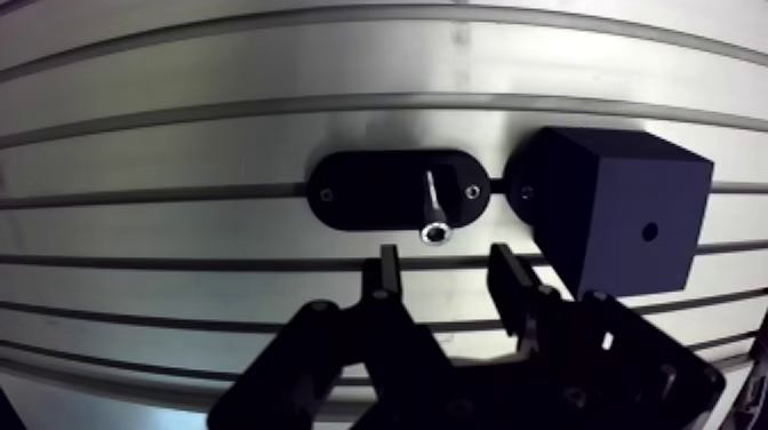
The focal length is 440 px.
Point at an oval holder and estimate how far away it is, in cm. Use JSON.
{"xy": [356, 192], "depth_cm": 23.9}
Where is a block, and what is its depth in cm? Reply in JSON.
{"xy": [617, 217], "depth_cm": 18.3}
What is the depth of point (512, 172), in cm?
24.5
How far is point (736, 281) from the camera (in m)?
0.28
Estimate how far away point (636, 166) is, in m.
0.17
